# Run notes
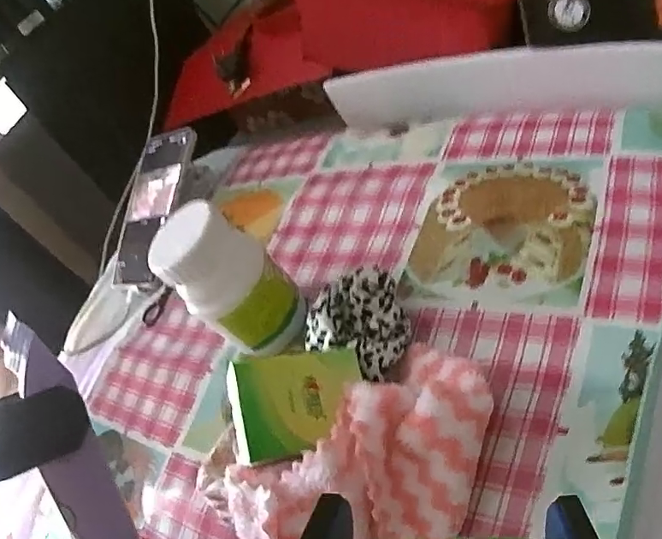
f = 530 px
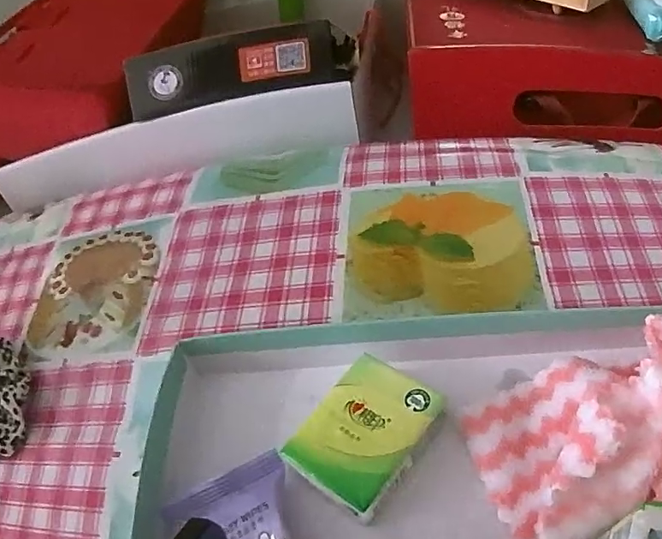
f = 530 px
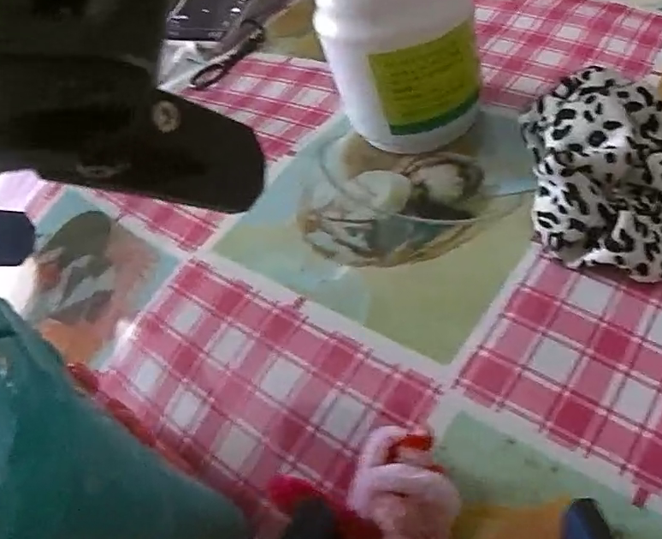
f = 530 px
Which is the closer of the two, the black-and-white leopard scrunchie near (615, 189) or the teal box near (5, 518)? The teal box.
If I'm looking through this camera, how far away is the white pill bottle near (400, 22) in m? Around 0.160 m.
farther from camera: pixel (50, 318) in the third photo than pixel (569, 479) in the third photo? Yes.
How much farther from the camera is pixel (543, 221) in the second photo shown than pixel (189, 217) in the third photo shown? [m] 0.079 m.
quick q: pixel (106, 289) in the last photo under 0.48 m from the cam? Yes.
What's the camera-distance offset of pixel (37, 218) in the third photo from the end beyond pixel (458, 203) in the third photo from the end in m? Around 0.562 m.
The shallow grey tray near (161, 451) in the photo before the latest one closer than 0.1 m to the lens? No.
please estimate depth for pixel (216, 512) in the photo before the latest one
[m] Around 0.209 m.
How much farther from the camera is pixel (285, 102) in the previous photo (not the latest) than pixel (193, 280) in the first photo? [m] 0.132 m.
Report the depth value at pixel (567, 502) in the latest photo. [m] Around 0.112 m.
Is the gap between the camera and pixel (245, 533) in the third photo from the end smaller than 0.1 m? No.
